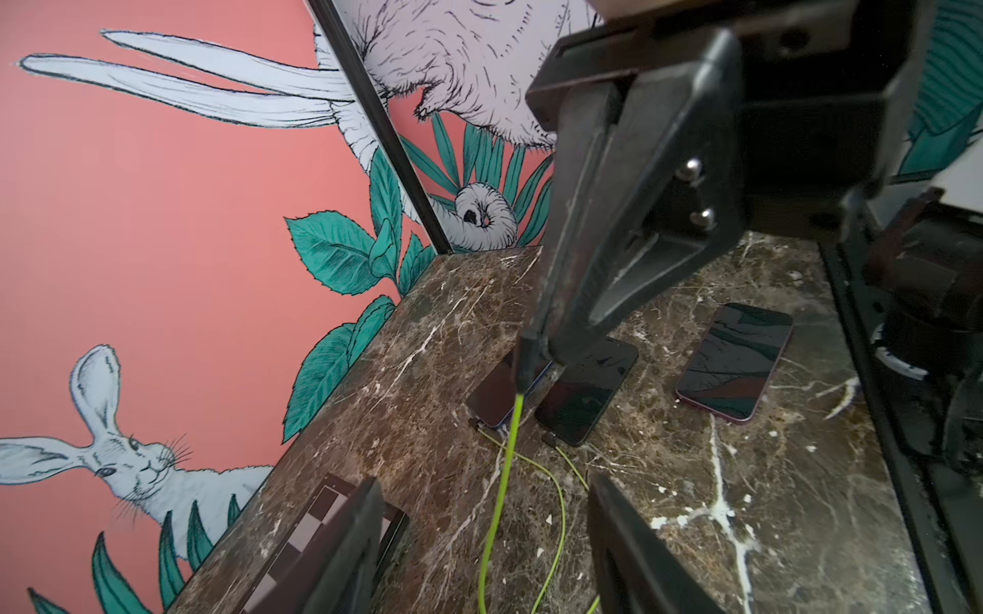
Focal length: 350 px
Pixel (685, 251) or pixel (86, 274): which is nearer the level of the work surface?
pixel (685, 251)

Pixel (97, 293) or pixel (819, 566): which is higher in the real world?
pixel (97, 293)

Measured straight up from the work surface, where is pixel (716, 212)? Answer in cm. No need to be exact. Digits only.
30

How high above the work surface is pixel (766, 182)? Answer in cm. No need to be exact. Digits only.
30

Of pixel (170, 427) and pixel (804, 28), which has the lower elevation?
pixel (170, 427)

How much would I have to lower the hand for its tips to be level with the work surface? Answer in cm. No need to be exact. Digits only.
28

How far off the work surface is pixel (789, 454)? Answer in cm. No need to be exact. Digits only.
0

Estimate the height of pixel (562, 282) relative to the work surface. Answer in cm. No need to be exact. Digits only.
31

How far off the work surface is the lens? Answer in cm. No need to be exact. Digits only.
37

